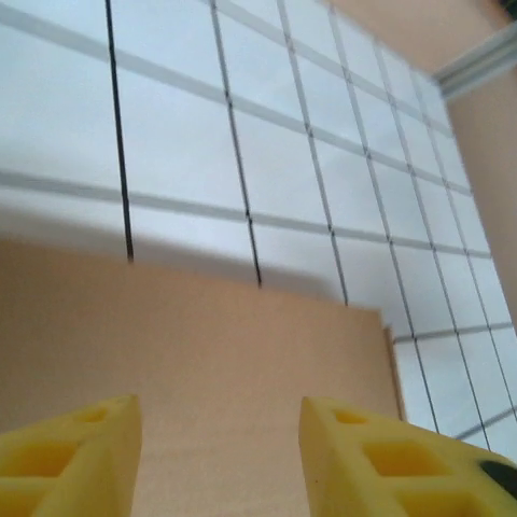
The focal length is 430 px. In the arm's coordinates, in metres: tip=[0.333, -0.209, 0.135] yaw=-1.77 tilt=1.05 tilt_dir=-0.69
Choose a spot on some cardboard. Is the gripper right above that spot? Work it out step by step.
Cardboard: at (140, 323)
Where the gripper would land: (33, 428)
Offset right in the picture: about 0.020 m
Offset up in the picture: about 0.041 m
Picture right, in the arm's axes = (cos(yaw), sin(yaw)) = (cos(-1.77), sin(-1.77)) = (-0.198, -0.980)
Picture up, in the arm's axes = (-sin(yaw), cos(yaw)) = (0.980, -0.198)
Move = offset right * picture right + offset up * picture up = 0.020 * (-0.198, -0.980) + 0.041 * (0.980, -0.198) = (0.036, -0.028) m
New position = tip + move = (0.333, -0.209) + (0.036, -0.028) = (0.369, -0.237) m
Distance to move = sqrt(0.036^2 + (-0.028)^2) = 0.046 m
Lined up (within 0.02 m)? 0.046 >= 0.02, so no
